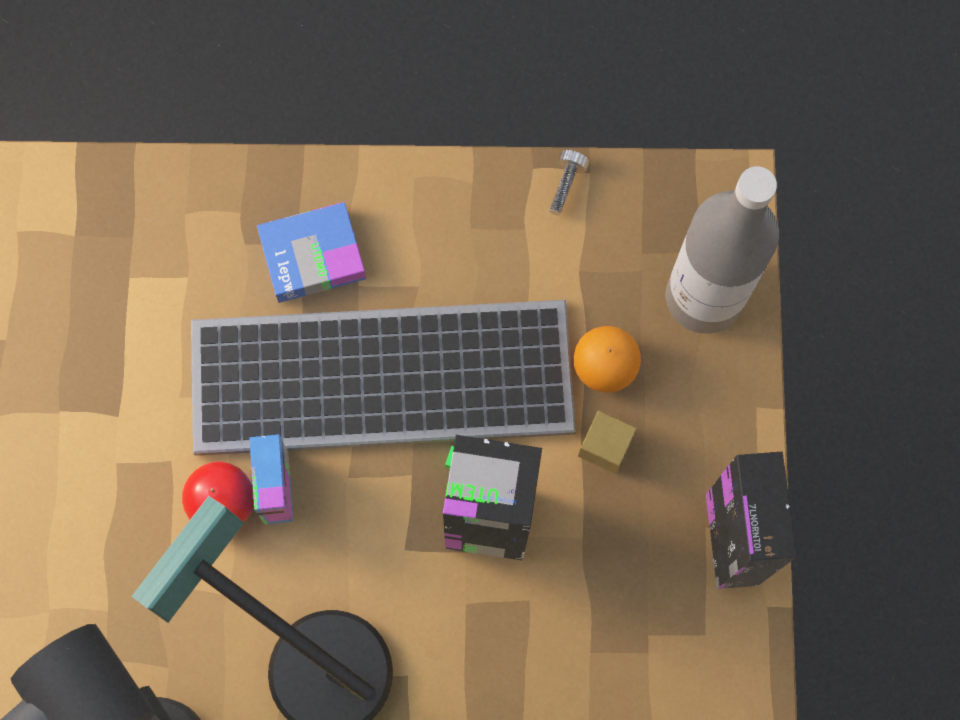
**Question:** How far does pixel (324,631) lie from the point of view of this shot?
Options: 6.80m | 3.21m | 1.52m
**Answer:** 1.52m

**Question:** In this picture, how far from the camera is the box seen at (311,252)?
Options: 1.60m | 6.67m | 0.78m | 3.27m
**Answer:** 1.60m

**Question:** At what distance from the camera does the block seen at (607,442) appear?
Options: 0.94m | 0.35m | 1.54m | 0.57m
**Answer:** 1.54m

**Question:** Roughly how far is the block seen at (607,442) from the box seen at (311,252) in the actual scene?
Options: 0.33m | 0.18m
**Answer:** 0.33m

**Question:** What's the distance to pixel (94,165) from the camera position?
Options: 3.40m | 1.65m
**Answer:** 1.65m

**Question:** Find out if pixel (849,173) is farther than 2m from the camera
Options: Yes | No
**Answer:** Yes

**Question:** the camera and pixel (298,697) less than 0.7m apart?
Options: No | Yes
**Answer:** No

